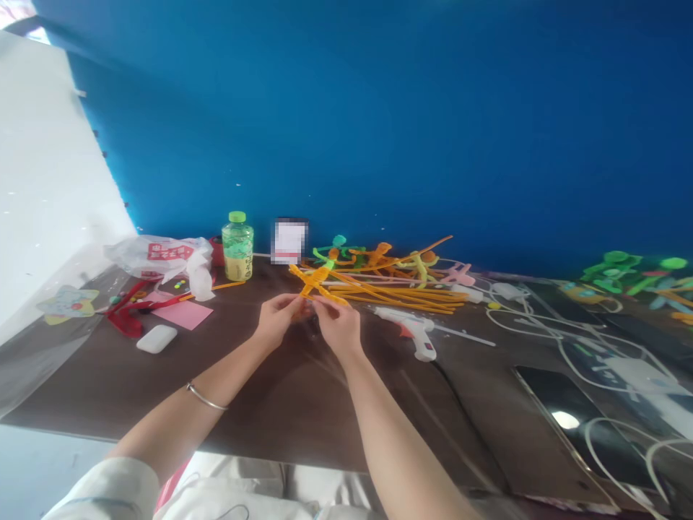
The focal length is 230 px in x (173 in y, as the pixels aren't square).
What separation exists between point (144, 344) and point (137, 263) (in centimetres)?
23.1

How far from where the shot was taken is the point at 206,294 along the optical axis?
0.370m

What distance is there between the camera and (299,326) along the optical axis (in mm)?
422

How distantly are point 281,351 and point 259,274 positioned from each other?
0.843 ft

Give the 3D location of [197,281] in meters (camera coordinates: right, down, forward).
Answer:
(-0.272, 0.055, 0.372)

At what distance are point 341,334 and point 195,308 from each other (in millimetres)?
277

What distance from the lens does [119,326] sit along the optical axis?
0.964 feet

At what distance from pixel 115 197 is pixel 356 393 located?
0.652 metres

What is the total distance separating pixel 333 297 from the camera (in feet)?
1.198

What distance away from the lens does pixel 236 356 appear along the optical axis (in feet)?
0.912

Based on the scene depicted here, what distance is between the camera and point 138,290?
374 millimetres

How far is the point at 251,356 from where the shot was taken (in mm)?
287

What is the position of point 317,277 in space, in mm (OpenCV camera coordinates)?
(-47, 38, 380)

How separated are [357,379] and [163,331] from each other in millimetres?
304

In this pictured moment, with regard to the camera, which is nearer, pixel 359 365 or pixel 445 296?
pixel 359 365

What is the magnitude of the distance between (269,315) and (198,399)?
159 mm

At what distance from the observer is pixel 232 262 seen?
17.23 inches

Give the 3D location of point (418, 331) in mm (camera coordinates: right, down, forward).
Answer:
(120, 171, 477)

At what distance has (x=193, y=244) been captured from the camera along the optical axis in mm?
458
